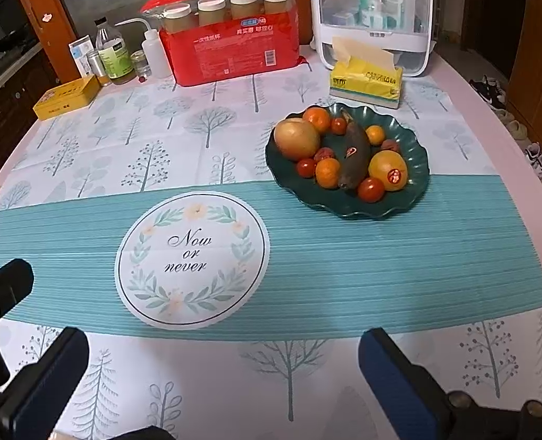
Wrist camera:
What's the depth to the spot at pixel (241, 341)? 31.7 centimetres.
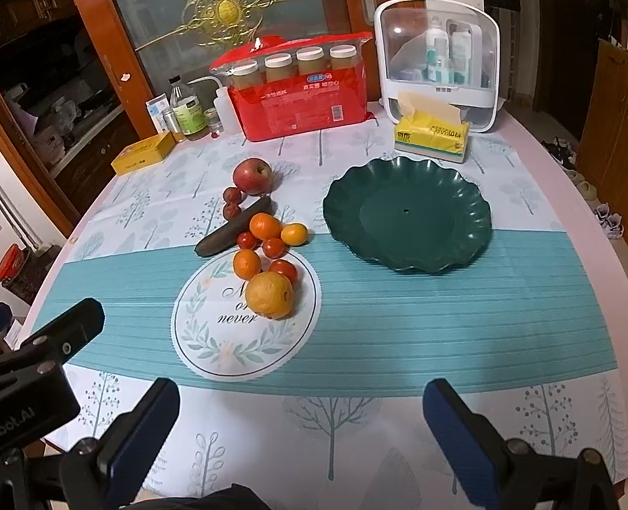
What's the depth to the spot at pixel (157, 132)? 84.9 centimetres.
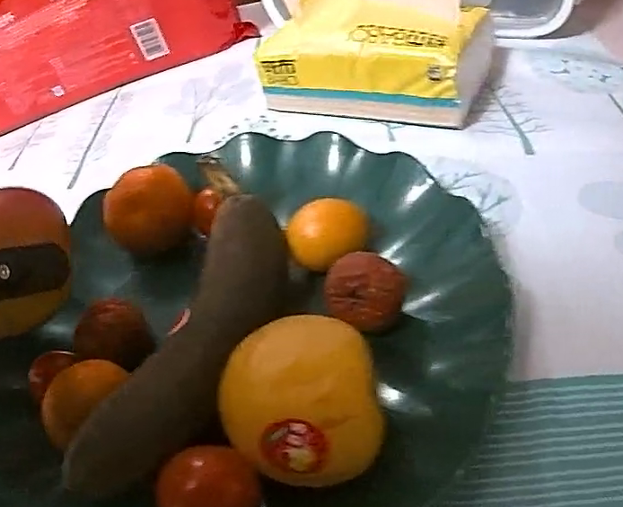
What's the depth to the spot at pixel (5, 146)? 46.5 centimetres.
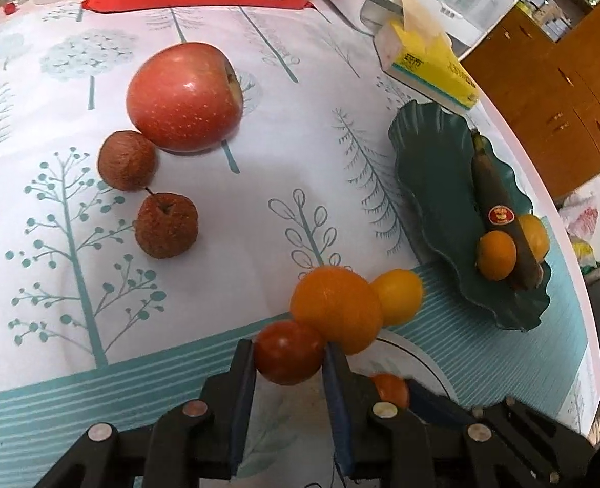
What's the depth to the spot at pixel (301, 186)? 20.0 centimetres.
